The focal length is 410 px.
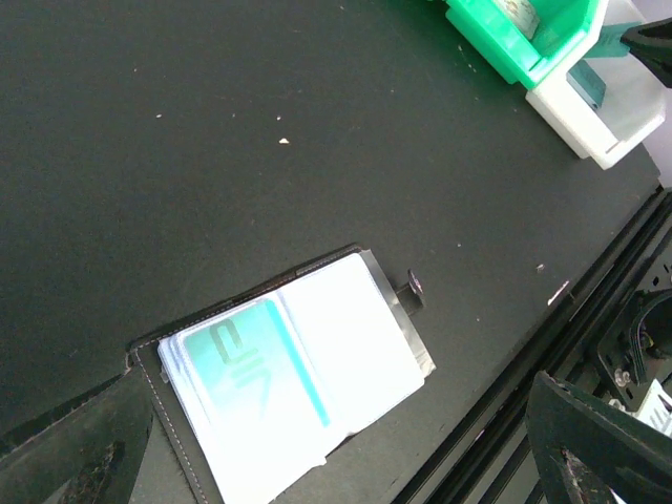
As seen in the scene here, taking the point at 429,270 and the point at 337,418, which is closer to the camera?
the point at 337,418

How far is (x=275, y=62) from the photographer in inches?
11.76

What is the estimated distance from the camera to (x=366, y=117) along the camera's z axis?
32.5cm

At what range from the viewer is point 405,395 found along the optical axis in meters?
0.255

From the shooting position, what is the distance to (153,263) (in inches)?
8.72

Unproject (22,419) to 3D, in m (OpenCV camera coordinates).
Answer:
(-0.138, 0.072, 0.178)

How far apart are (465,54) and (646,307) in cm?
30.2

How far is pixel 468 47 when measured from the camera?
419 mm

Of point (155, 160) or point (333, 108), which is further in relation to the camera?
point (333, 108)

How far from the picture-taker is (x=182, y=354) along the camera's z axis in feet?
0.663

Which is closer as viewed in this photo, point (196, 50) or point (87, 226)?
point (87, 226)

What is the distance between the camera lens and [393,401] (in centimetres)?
25.0

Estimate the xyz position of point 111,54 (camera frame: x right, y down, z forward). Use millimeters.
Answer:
(-135, -120, 244)

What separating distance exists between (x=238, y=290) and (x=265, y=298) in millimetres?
18

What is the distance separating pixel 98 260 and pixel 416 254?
0.207 m

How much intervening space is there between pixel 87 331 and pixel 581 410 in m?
0.208

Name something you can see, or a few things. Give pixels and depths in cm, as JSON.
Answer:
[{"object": "teal credit card", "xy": [247, 362], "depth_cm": 21.6}, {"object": "open card holder", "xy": [285, 390], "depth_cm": 22.1}]

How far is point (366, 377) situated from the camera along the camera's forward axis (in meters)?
0.247
